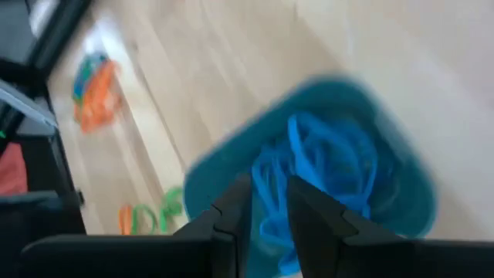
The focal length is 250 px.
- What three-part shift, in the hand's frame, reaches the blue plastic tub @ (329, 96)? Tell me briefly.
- Move 0.044 m right, 0.024 m up and 0.069 m forward.
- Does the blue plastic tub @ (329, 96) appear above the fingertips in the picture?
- Yes.
